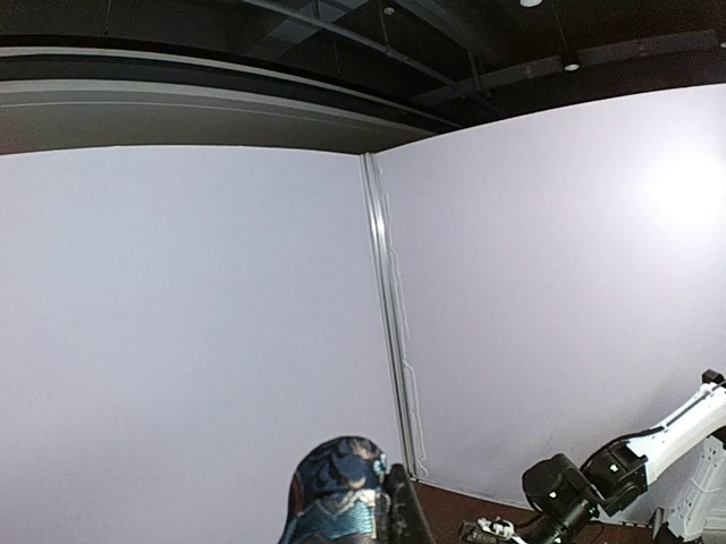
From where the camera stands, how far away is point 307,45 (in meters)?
2.85

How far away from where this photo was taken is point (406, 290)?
1014mm

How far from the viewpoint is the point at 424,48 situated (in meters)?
3.10

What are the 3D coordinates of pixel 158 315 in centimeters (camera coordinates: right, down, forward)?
(-36.6, 5.5, 58.0)

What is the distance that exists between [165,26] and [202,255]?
7.758 ft

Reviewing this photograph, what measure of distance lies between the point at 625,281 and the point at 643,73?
3214mm

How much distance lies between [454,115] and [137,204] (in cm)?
405.6

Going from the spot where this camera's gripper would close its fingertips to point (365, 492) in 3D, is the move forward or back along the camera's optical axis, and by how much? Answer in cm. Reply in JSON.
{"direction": "back", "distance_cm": 2.5}

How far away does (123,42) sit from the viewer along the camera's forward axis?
1.72 metres

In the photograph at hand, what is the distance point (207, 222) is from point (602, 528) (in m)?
1.08

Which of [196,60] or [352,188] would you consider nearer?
[352,188]

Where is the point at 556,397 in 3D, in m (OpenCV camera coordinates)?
(0.423, 0.262, 0.786)

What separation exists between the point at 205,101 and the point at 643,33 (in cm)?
372.5

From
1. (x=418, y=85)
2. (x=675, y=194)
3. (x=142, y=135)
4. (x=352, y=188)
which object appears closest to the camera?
(x=675, y=194)

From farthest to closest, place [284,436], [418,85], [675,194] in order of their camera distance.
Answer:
[418,85]
[284,436]
[675,194]

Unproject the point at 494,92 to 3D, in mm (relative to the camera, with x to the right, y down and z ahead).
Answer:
(1244, -1965, 3462)

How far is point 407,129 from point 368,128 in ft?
1.60

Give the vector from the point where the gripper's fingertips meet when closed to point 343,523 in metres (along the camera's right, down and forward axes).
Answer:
(-0.007, -0.006, -0.028)

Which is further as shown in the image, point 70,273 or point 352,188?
point 352,188

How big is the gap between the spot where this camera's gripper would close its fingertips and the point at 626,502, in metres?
0.47

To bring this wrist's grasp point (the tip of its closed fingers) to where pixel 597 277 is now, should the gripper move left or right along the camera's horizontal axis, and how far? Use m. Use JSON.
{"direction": "right", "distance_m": 0.457}

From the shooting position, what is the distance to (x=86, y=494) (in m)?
0.44

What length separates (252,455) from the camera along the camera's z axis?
0.70m

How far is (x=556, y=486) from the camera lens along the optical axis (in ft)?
1.25

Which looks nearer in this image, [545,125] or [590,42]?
[545,125]

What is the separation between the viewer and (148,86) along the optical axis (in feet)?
7.43

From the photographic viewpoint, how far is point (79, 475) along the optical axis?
0.44 metres
